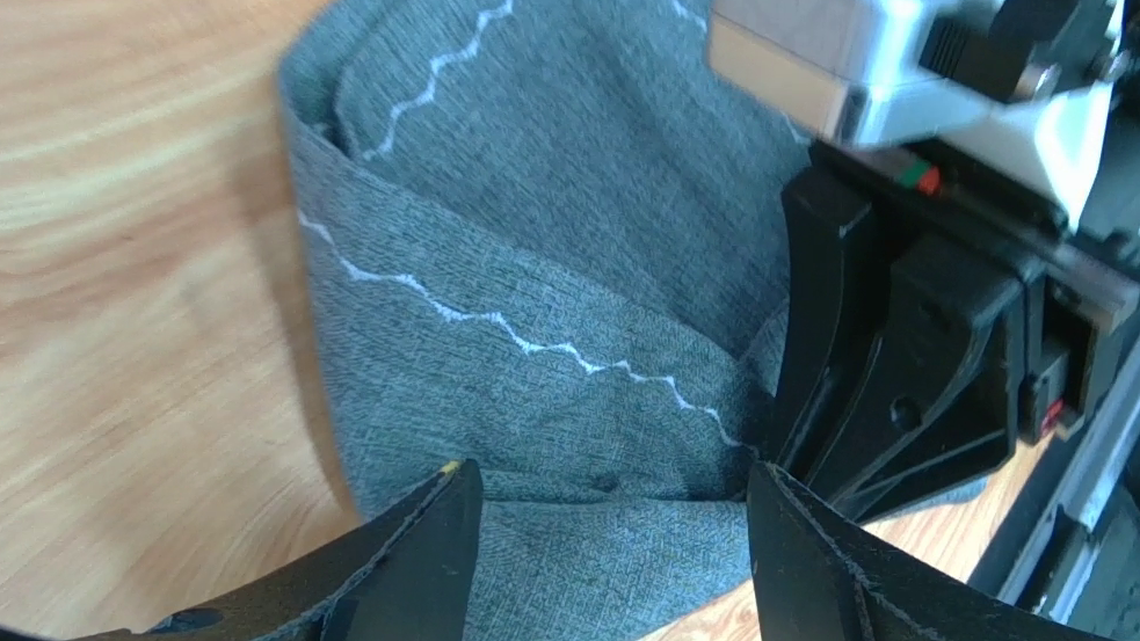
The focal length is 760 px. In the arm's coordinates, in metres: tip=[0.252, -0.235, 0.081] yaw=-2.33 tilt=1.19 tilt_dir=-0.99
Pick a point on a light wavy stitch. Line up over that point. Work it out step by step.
Light wavy stitch: at (454, 315)
Going straight down, the gripper lands at: (507, 508)
Error right in the picture ≈ -0.020 m
Error up in the picture ≈ 0.047 m
Picture right, in the arm's axes = (cos(yaw), sin(yaw)) = (cos(-2.33), sin(-2.33)) = (-0.688, -0.725)
Picture up, in the arm's axes = (-sin(yaw), cos(yaw)) = (0.725, -0.688)
Move = error right × picture right + error up × picture up = -0.020 × (-0.688, -0.725) + 0.047 × (0.725, -0.688) = (0.048, -0.018) m
Target = tip + move = (0.252, -0.235) + (0.048, -0.018) = (0.300, -0.253) m
Distance to move = √(0.048² + (-0.018)²) = 0.051 m
Lined up already (within 0.02 m)? 0.051 ≥ 0.02, so no
